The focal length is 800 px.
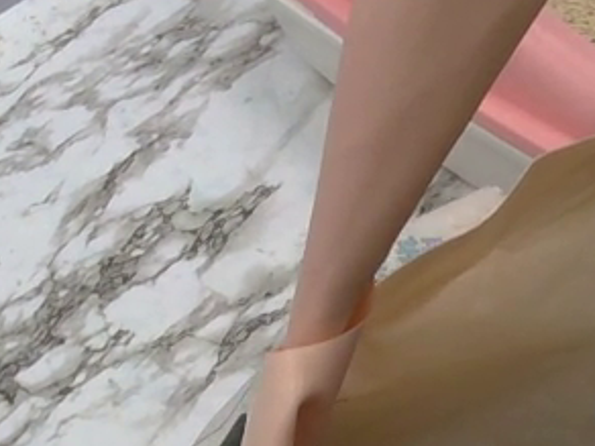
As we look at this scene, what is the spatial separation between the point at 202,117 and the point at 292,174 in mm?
88

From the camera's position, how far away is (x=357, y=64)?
75mm

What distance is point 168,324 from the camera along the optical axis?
43.5cm

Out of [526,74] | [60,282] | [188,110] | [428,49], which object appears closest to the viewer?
[428,49]

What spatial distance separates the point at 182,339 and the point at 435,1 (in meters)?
0.372

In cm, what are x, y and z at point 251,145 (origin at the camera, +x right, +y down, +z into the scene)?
(-2.8, -4.7, 50.8)

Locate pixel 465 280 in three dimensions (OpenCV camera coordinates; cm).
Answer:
(2.7, 0.9, 12.8)

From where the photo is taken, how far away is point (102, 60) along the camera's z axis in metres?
0.601

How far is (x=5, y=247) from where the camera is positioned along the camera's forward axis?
502 millimetres

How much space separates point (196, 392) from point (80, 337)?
0.083 m

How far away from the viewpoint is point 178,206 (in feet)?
1.608

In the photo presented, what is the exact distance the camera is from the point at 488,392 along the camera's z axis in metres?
0.135

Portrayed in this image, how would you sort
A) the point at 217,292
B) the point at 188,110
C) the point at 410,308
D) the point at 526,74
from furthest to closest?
the point at 188,110, the point at 217,292, the point at 526,74, the point at 410,308

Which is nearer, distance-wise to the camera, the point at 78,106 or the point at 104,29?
the point at 78,106

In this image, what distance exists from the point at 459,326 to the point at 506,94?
0.783ft

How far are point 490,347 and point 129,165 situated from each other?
1.378 ft

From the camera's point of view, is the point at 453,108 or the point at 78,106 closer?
the point at 453,108

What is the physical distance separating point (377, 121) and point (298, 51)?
489mm

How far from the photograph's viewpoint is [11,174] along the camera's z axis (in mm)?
545

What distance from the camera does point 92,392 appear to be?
0.418 metres

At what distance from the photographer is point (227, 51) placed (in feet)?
1.878

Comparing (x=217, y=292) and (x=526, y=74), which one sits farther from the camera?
(x=217, y=292)

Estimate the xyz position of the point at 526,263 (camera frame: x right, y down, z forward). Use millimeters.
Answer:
(36, 7, 127)
